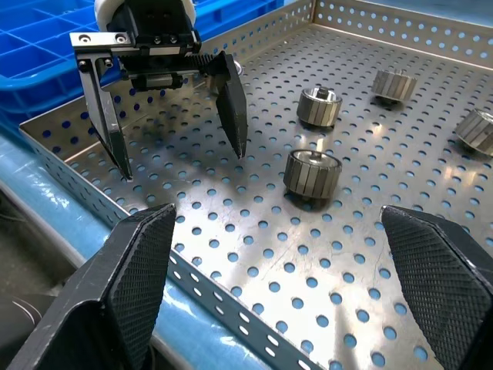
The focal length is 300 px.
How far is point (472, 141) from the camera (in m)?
0.227
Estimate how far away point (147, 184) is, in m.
0.216
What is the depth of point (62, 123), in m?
0.218
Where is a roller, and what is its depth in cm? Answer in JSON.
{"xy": [312, 173], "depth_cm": 18.7}
